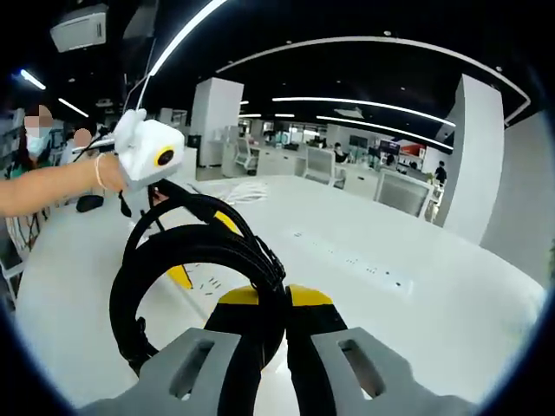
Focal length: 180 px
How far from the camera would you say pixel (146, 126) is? I'd estimate 0.137 metres.
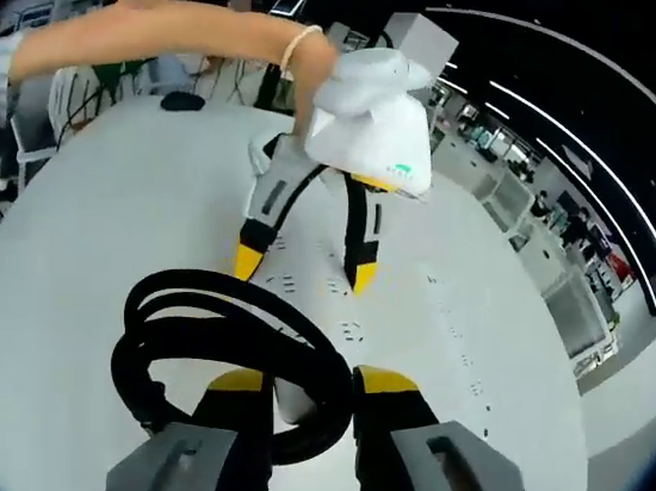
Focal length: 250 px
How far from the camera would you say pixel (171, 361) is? I'd estimate 0.141 metres.
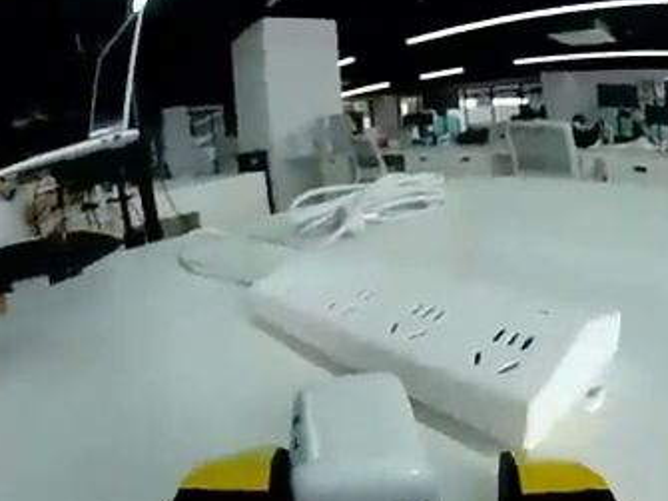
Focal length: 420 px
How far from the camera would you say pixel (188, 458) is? I'd estimate 0.154 metres.
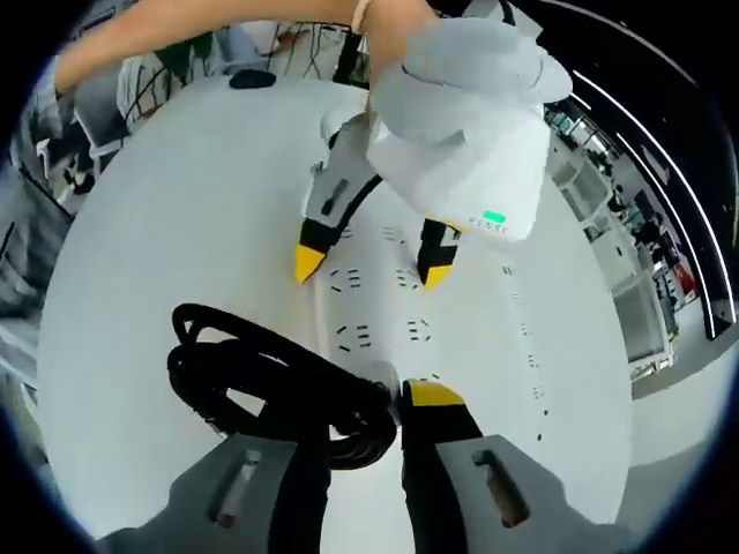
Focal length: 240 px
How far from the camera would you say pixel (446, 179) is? I'd estimate 0.067 metres.
